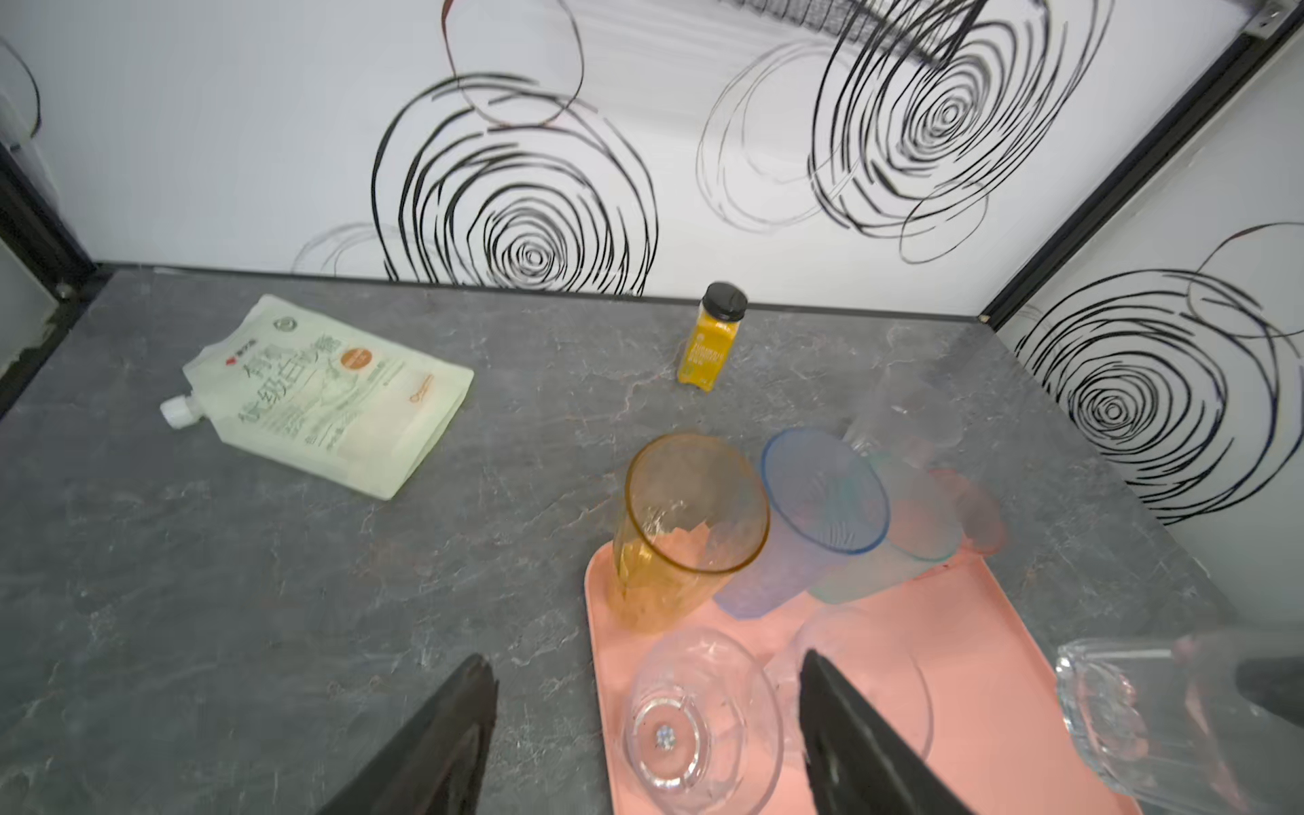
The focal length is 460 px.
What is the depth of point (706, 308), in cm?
43.8
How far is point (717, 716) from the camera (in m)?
0.32
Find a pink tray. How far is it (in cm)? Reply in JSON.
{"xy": [1007, 762], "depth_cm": 34.2}
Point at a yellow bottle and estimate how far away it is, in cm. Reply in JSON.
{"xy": [722, 310], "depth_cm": 42.9}
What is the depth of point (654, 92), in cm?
45.7
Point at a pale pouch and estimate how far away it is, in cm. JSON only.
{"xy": [314, 394], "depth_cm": 38.0}
